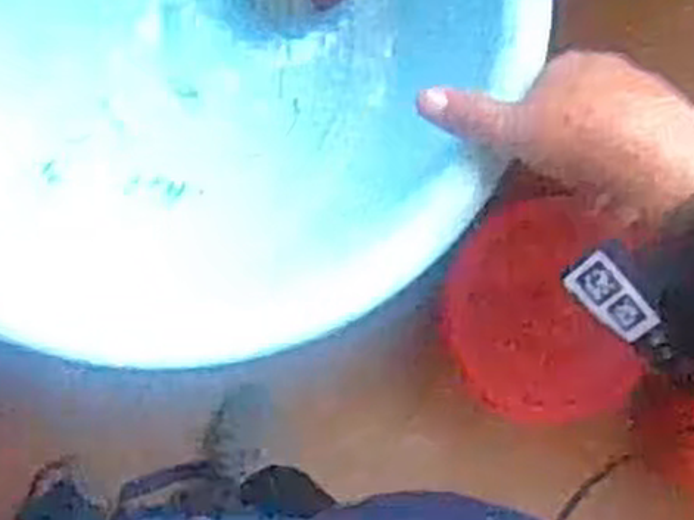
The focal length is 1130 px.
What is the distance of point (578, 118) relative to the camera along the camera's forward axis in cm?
48.8

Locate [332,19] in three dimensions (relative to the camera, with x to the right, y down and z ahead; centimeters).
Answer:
(-0.9, -14.0, 65.6)

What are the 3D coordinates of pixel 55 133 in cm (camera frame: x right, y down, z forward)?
(-17.0, -7.4, 64.2)

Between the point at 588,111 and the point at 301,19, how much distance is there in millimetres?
224

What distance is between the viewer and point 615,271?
1.575ft

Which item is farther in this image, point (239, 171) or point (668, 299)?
point (239, 171)

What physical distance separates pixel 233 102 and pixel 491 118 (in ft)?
0.605

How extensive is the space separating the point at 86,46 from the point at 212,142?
9.3cm

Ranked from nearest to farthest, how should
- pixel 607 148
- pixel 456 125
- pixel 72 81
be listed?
pixel 607 148 → pixel 456 125 → pixel 72 81

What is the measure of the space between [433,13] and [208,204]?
16.9 centimetres

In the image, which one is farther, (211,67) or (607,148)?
(211,67)

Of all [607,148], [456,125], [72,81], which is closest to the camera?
[607,148]

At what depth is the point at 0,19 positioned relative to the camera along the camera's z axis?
24.83 inches

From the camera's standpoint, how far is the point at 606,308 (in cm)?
48.6

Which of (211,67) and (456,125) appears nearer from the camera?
(456,125)

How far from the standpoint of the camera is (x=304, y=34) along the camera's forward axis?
0.657 meters

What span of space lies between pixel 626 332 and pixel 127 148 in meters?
0.312

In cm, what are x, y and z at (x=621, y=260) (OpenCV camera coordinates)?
(11.3, 0.0, 48.0)

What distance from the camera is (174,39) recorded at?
2.140 feet

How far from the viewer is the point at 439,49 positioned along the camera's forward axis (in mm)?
643

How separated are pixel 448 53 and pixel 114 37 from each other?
19.4 centimetres

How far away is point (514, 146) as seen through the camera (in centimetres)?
53.1

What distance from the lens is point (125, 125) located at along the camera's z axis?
0.651m
